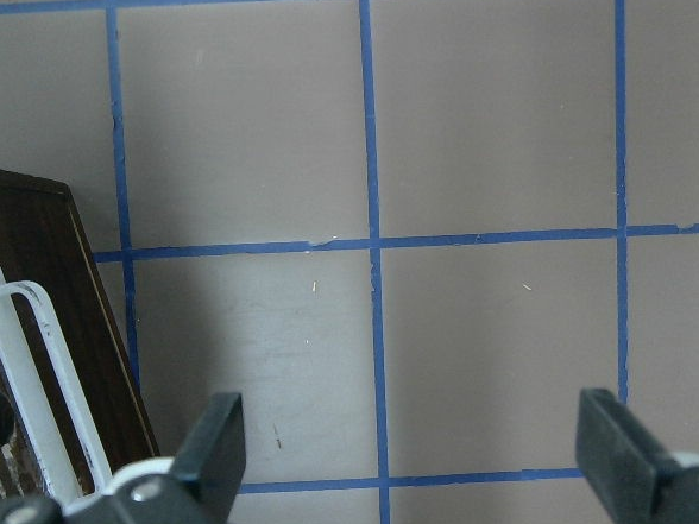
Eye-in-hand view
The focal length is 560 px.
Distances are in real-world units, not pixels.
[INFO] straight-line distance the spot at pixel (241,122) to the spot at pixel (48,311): 0.241 m
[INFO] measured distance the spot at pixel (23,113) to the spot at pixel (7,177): 0.116 m
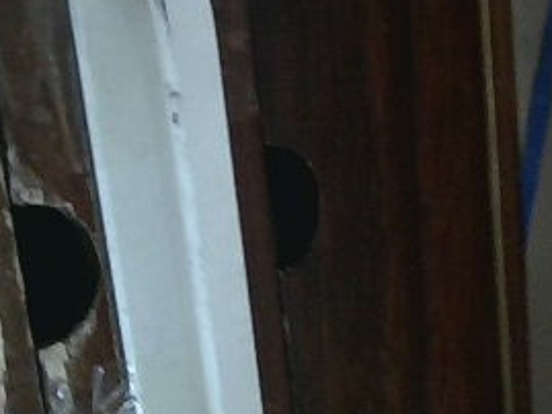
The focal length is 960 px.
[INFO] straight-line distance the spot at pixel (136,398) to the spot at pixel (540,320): 0.174 m
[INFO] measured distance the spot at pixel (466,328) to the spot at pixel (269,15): 0.141 m
